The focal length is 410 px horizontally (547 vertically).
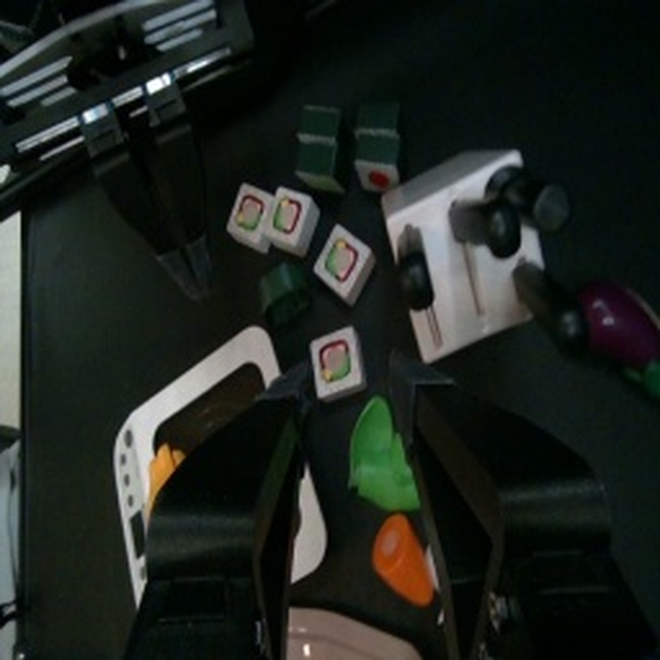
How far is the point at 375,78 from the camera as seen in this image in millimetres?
379

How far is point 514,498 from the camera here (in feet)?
0.239

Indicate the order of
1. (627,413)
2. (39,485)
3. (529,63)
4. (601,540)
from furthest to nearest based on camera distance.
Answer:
(39,485) > (529,63) > (627,413) > (601,540)

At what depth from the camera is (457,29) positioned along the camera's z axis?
1.192ft

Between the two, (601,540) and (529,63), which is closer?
(601,540)

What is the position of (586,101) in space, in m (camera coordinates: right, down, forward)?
(0.202, -0.134, 0.318)

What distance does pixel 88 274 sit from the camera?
1.442 ft

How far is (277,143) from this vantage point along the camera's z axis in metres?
0.397

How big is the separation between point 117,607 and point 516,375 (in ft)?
1.198

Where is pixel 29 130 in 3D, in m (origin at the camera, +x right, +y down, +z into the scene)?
(-0.153, -0.075, 0.203)

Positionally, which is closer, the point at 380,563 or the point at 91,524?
the point at 380,563

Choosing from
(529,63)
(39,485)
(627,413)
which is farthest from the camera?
(39,485)

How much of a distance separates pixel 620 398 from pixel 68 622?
1.554 ft

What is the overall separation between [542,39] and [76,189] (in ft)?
1.644

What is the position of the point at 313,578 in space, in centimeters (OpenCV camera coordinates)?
(-1.4, 14.4, 30.8)

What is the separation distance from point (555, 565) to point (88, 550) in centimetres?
41.9

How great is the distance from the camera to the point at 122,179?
21.0cm

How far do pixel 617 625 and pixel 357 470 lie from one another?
249 mm

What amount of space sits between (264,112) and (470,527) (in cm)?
37.8

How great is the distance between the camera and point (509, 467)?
0.079 metres

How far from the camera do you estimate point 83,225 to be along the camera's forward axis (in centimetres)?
45.6

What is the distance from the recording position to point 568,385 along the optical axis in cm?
28.4

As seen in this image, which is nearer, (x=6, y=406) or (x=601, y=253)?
(x=601, y=253)
